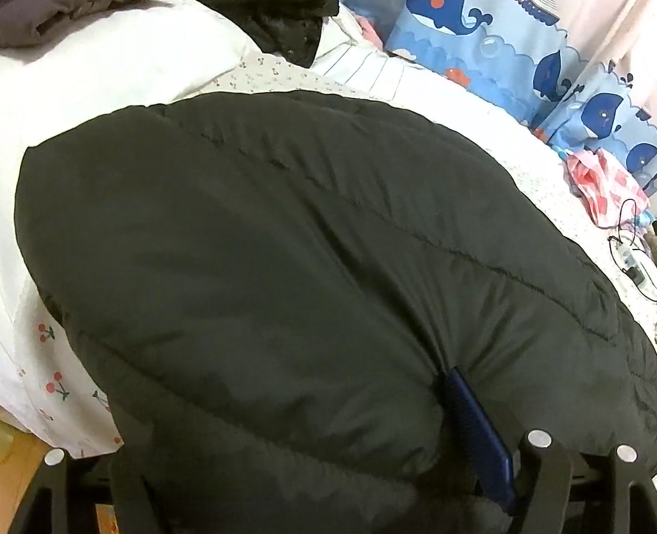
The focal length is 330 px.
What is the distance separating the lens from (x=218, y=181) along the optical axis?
131 millimetres

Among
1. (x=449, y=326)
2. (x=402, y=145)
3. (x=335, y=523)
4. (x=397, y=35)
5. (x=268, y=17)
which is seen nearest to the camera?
(x=335, y=523)

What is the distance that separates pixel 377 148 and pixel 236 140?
3.00 inches

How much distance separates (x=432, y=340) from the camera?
0.387ft

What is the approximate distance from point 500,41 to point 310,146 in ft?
3.968

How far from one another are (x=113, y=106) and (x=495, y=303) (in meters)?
0.308

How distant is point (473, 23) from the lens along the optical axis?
2.778 feet

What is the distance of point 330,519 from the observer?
7.4 centimetres

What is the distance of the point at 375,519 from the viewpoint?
0.250ft

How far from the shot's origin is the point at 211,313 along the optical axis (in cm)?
9.6

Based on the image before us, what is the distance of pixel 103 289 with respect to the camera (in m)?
0.088

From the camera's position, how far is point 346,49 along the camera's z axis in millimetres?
793

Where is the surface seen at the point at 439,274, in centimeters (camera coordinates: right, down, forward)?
(4.8, 0.3, 13.9)

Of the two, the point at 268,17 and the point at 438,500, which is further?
the point at 268,17

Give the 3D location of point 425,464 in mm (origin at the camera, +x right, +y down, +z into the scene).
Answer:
(30, 62, 88)

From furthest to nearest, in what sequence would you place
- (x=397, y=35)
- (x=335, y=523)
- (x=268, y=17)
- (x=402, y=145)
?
(x=397, y=35), (x=268, y=17), (x=402, y=145), (x=335, y=523)

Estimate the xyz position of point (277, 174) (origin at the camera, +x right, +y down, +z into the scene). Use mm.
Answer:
(-23, -42, 146)

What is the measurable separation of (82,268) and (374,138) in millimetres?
160

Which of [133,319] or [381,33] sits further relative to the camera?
[381,33]

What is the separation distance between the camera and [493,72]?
961mm
